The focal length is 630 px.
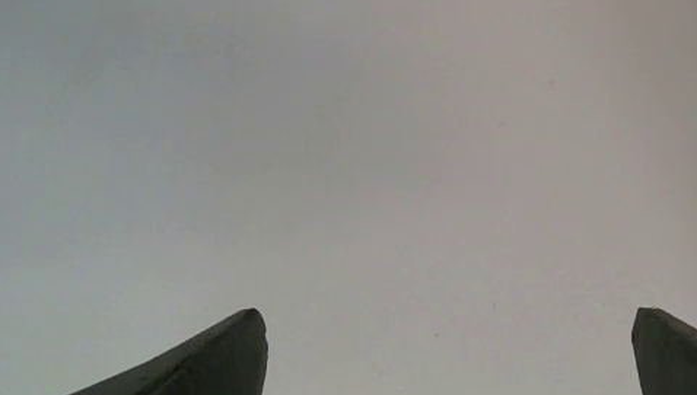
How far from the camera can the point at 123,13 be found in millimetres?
251

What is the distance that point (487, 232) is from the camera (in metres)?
0.32

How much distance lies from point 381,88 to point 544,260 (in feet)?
0.42

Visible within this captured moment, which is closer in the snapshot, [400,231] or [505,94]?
[400,231]

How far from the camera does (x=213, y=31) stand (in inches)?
10.42

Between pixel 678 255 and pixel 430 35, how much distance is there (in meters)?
0.22

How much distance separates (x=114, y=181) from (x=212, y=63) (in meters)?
0.06

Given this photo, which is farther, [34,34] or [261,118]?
[261,118]

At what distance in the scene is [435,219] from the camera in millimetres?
302

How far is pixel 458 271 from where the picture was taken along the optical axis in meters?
0.31

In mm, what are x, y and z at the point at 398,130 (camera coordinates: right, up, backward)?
(25, 31, -298)

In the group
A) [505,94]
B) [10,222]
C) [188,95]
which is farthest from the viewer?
[505,94]

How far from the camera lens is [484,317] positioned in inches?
12.20

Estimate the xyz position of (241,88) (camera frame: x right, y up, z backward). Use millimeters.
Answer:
(-41, 43, -268)

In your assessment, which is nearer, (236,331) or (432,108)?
(236,331)

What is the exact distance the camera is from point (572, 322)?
0.34 m

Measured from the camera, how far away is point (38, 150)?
23.6 cm

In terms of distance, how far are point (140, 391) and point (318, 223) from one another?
180 millimetres

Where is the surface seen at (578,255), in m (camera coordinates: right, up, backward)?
(0.131, -0.033, -0.342)

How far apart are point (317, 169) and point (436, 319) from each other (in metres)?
0.09

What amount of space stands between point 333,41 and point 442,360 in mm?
157

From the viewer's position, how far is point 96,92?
245 mm

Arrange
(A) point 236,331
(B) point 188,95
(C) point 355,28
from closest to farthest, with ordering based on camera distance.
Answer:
(A) point 236,331
(B) point 188,95
(C) point 355,28
